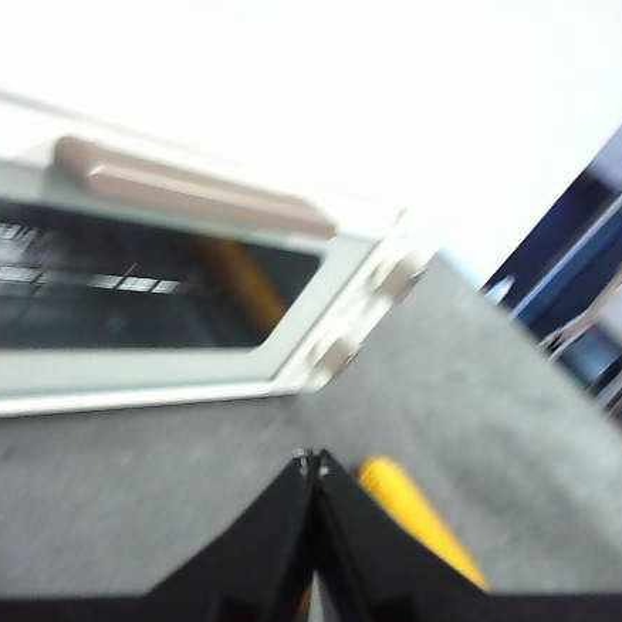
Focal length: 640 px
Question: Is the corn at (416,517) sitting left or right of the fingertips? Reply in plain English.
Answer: That's right.

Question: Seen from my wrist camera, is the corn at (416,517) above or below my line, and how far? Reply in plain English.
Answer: I'd say 7.8 inches down.

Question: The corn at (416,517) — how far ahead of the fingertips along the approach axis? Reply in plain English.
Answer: About 10.7 inches along the axis.

